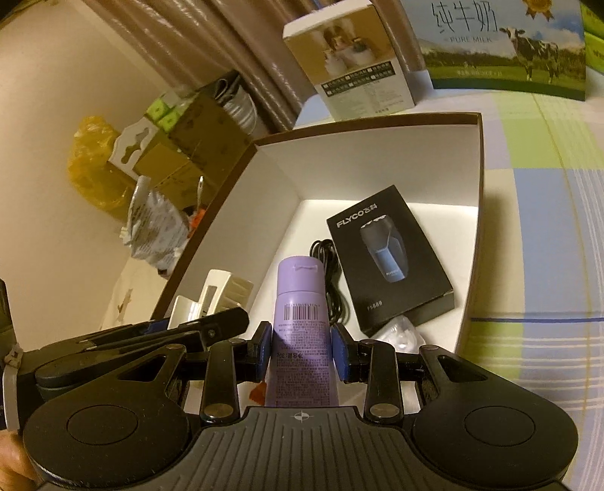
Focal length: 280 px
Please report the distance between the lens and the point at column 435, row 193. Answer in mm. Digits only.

256

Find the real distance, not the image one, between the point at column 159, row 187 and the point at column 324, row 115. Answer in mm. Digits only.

789

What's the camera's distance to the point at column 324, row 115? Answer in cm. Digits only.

46.6

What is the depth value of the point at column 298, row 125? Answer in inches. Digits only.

19.6

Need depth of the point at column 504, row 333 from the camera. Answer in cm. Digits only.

18.6

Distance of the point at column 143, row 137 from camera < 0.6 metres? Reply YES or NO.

NO

